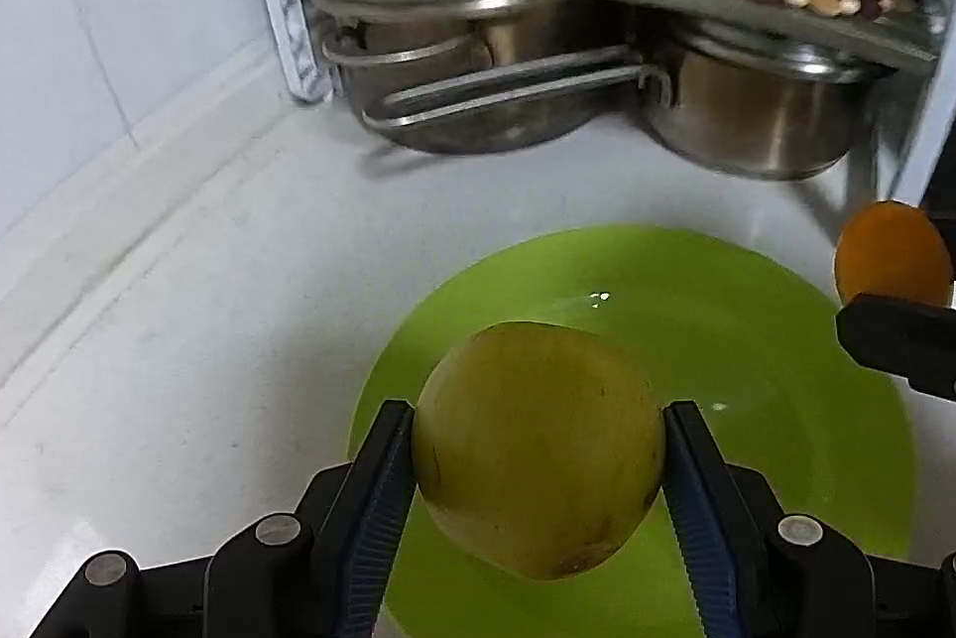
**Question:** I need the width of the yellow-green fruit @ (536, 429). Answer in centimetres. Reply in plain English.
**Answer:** For the yellow-green fruit @ (536, 429), the width is 4.4 cm.

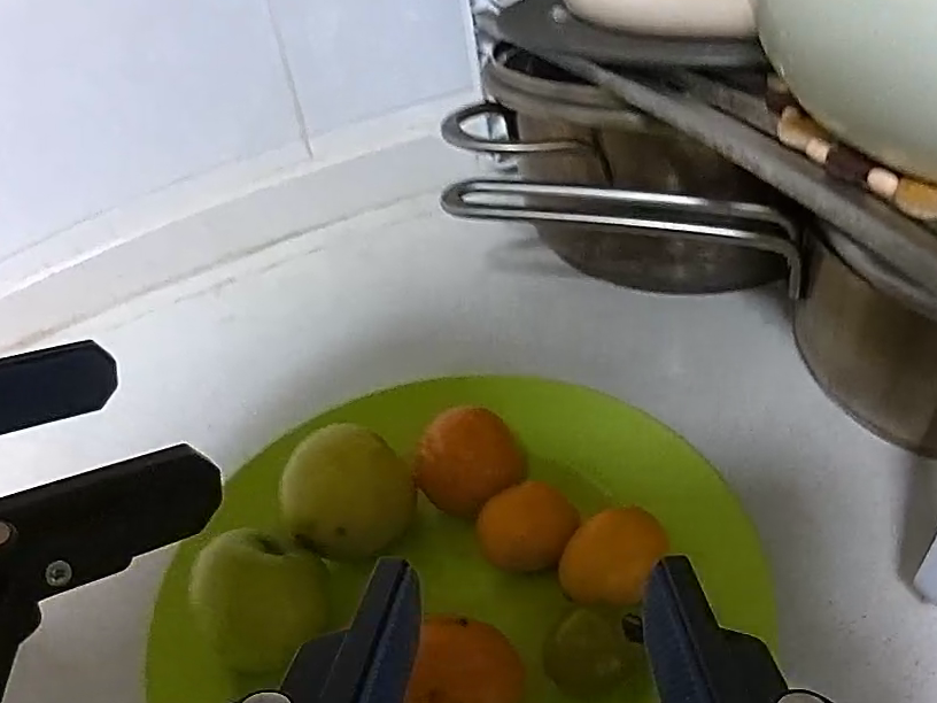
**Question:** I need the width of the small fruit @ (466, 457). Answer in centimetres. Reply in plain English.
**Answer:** For the small fruit @ (466, 457), the width is 3.9 cm.

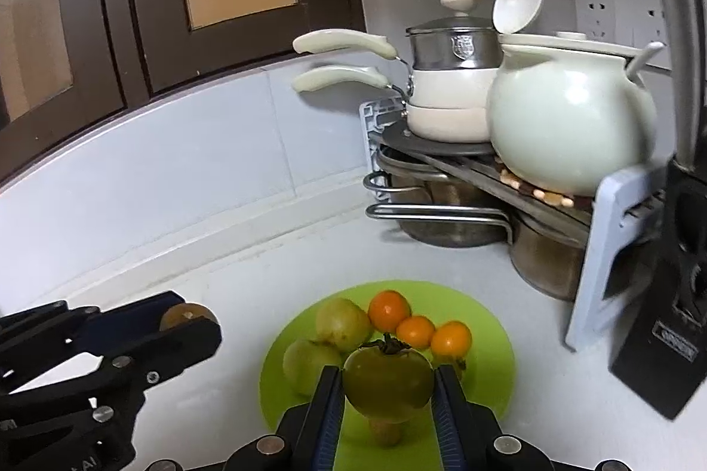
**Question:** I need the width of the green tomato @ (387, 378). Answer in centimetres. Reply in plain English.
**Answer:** For the green tomato @ (387, 378), the width is 2.8 cm.

